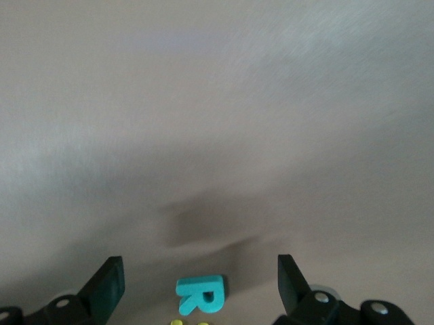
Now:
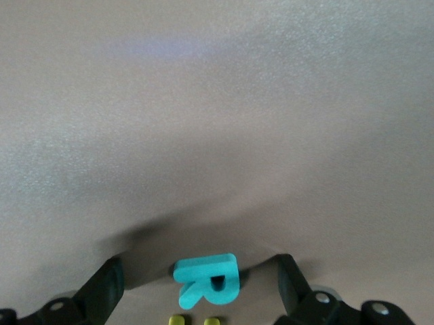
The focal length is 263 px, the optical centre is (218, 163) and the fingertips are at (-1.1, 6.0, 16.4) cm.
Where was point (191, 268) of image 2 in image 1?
[188, 286]
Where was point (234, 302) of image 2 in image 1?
[220, 311]
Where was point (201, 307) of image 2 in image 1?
[195, 314]
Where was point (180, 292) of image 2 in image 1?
[180, 303]
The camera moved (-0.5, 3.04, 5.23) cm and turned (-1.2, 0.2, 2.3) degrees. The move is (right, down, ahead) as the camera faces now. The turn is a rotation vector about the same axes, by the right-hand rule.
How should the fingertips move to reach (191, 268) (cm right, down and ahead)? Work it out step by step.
Match in image 1: (188, 286)
Lens distortion: small
Corrected for the turn = (188, 286) rotated by (1.2, -0.2, -2.3) degrees = (192, 281)
Disparity in y = 281 - 268 = 13 px
Pixels from centre = 281 - 163 = 118 px
Depth = (focal length * move down - pixels from centre * move ahead) / disparity = (263 * 3.04 - 118 * 5.23) / 13 = (799.52 - 617.14) / 13 = 182.38 / 13 = 14.0 cm
Right of the camera = (x - centre x) * depth / focal length = (191 - 218) * 14.0 / 263 = -1.4 cm
Down from the camera = (y - centre y) * depth / focal length = (268 - 163) * 14.0 / 263 = 5.6 cm
From the fingertips = (right, down, depth) - fingertips = (-1.4, 5.6, 14.0) - (-1.1, 6.0, 16.4) = (-0.3, -0.4, -2.4) cm
Between the fingers? yes
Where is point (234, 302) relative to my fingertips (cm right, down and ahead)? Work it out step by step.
Match in image 1: (220, 311)
Lens distortion: small
Corrected for the turn = (220, 311) rotated by (1.2, -0.2, -2.3) degrees = (225, 304)
Disparity in x = 225 - 234 = -9 px, too small to triangulate
Depth: about 14.9 cm
Right of the camera = (x - centre x) * depth / focal length = (234 - 218) * 14.9 / 263 = 0.9 cm
Down from the camera = (y - centre y) * depth / focal length = (302 - 163) * 14.9 / 263 = 7.9 cm
From the fingertips = (right, down, depth) - fingertips = (0.9, 7.9, 14.9) - (-1.1, 6.0, 16.4) = (2.0, 1.9, -1.5) cm
Between the fingers? no
